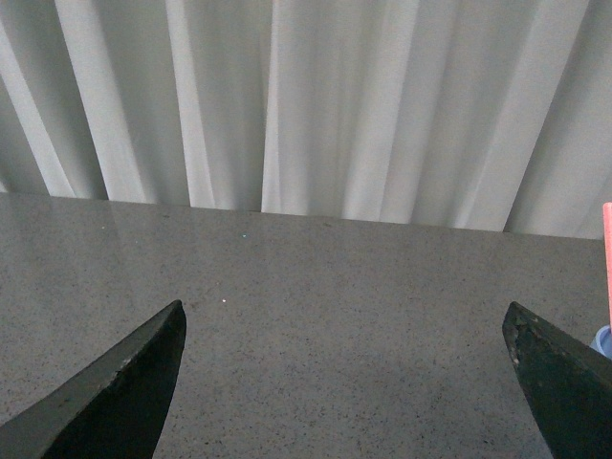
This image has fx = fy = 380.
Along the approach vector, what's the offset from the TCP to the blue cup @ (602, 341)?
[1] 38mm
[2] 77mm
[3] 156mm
3
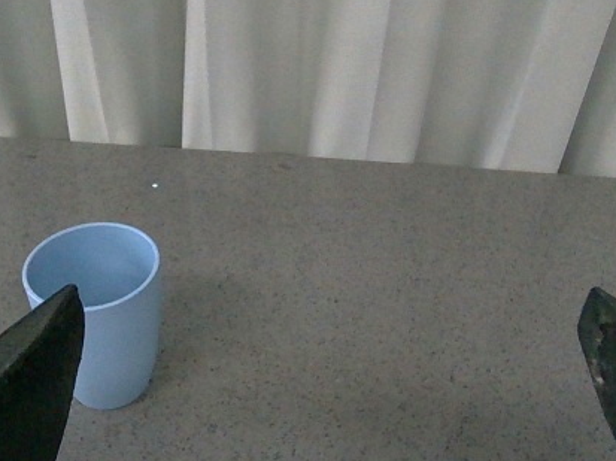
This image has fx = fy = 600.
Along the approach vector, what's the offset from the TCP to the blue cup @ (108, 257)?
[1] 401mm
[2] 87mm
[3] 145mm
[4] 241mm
4
